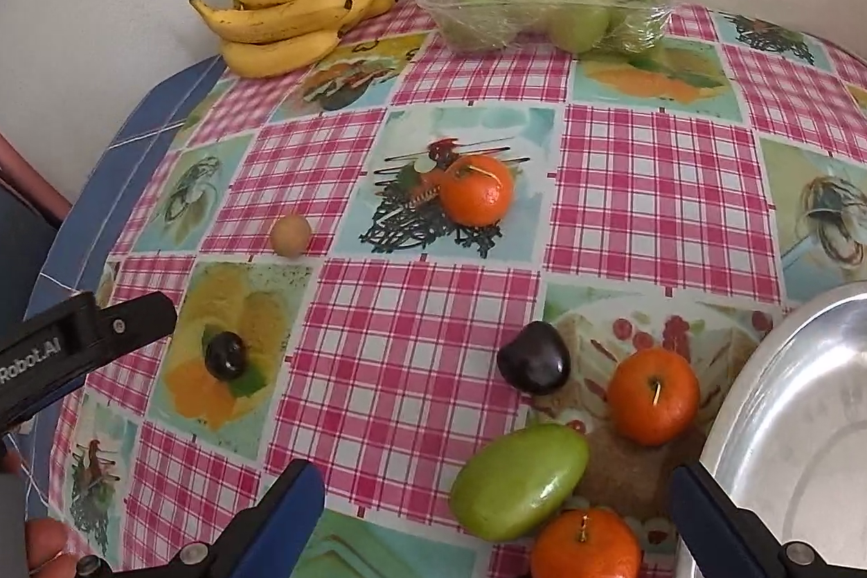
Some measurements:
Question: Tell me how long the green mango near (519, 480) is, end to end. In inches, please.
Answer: 2.1 inches

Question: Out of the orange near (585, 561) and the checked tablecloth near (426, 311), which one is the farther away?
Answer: the checked tablecloth

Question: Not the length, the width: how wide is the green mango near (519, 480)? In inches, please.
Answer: 1.4 inches

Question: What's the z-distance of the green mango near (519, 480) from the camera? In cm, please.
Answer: 14.1 centimeters

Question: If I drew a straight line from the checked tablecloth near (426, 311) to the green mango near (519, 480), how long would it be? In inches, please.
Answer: 3.8 inches

